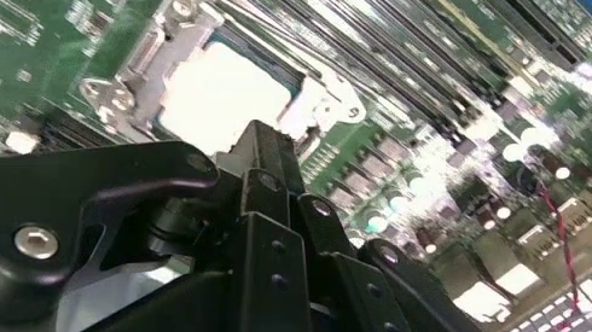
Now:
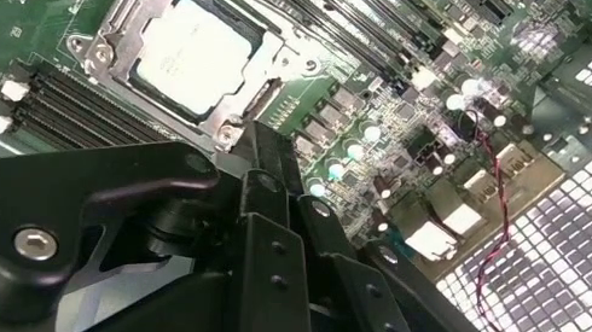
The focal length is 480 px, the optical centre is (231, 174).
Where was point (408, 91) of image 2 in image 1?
[465, 144]
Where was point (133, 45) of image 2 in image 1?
[156, 91]
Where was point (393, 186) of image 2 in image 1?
[437, 239]
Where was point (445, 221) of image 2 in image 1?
[497, 280]
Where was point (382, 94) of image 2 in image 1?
[430, 143]
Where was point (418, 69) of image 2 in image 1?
[475, 118]
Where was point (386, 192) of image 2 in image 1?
[430, 247]
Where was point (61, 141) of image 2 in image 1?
hidden
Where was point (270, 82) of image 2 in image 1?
[308, 131]
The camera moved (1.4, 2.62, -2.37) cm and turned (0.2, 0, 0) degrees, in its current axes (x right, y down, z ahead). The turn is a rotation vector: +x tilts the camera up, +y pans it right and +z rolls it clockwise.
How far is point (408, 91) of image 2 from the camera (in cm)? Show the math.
Same point in image 1: (465, 144)
Lens distortion: small
Corrected for the turn = (465, 144) rotated by (-0.2, 0, 0) degrees = (465, 146)
Disparity in x = 465 - 408 = 57 px
Pixels from centre = 465 - 231 = 234 px
Depth = (focal length * move right - pixels from centre * move ahead) / disparity = (480 * 1.4 - 234 * (-2.37)) / 57 = (672 - (-554.58)) / 57 = 1226.58 / 57 = 21.5 cm
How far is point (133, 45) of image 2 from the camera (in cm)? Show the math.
Same point in image 1: (156, 91)
Lens distortion: small
Corrected for the turn = (156, 91) rotated by (-0.2, 0, 0) degrees = (156, 93)
Disparity in y = 93 - 45 = 48 px
Pixels from centre = 93 - 174 = -81 px
Depth = (focal length * move down - pixels from centre * move ahead) / disparity = (480 * 2.62 - (-81) * (-2.37)) / 48 = (1257.6 - 191.97) / 48 = 1065.63 / 48 = 22.2 cm
